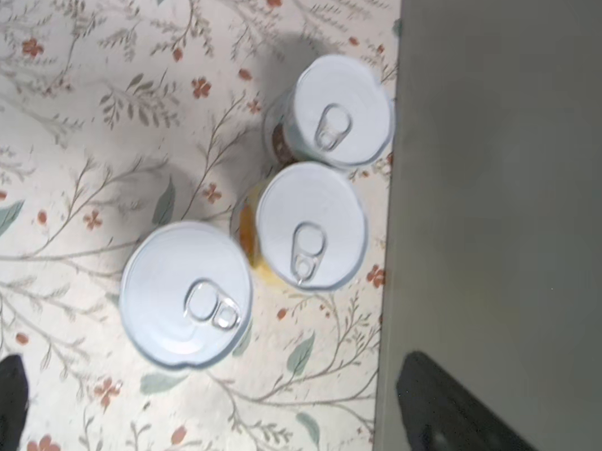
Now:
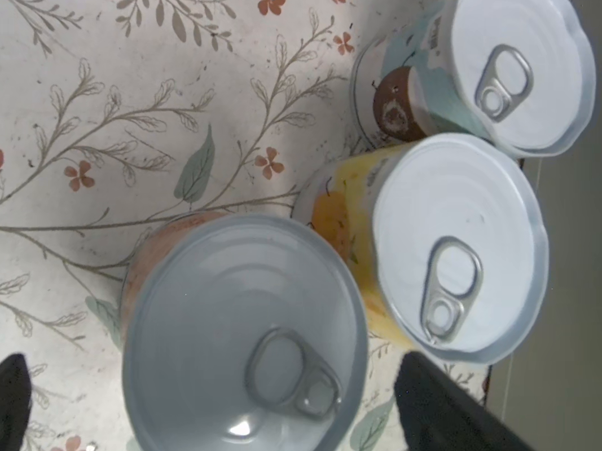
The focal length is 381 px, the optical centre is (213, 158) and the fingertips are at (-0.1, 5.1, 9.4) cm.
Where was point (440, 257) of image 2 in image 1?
[300, 235]
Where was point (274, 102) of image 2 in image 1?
[211, 154]
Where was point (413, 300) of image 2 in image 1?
[286, 261]
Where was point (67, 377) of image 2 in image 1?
[99, 343]
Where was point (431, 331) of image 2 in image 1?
[298, 277]
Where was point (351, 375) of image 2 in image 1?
[247, 307]
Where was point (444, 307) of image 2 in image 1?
[305, 262]
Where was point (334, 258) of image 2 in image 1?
[232, 242]
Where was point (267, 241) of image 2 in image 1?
[187, 237]
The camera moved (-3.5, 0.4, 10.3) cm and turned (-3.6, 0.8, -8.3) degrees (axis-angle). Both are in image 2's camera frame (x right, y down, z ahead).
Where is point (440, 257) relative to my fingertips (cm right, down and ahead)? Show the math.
Match in image 1: (300, 235)
Lens distortion: small
With the camera's turn undone = (300, 235) rotated by (3.6, -0.8, 8.3) degrees = (283, 221)
Disparity in x = 283 − 440 = -157 px
Pixels from centre = 283 − 213 = 70 px
Depth = (focal length × move right − pixels from centre × move ahead) ÷ disparity = (381 × (-3.5) − 70 × 10.3) ÷ (-157) = (-1333.5 − 721) ÷ (-157) = -2054.5 ÷ (-157) = 13.1 cm
Right of the camera ≈ 7.8 cm
Down from the camera ≈ 3.2 cm
From the fingertips = (right, down, depth) − fingertips = (7.8, 3.2, 13.1) − (-0.1, 5.1, 9.4) = (7.9, -1.9, 3.7) cm
Would the fingertips close on that exact spot? no
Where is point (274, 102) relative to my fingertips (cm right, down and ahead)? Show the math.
Match in image 1: (211, 154)
Lens distortion: small
With the camera's turn undone = (211, 154) rotated by (3.6, -0.8, 8.3) degrees = (208, 129)
Disparity in x = 208 − 274 = -66 px
Pixels from centre = 208 − 213 = -5 px
Depth = (focal length × move right − pixels from centre × move ahead) ÷ disparity = (381 × (-3.5) − (-5) × 10.3) ÷ (-66) = (-1333.5 − (-51.5)) ÷ (-66) = -1282 ÷ (-66) = 19.4 cm
Right of the camera ≈ 3.1 cm
Down from the camera ≈ -2.7 cm
From the fingertips = (right, down, depth) − fingertips = (3.1, -2.7, 19.4) − (-0.1, 5.1, 9.4) = (3.2, -7.8, 10.0) cm
Would the fingertips close on that exact spot? no
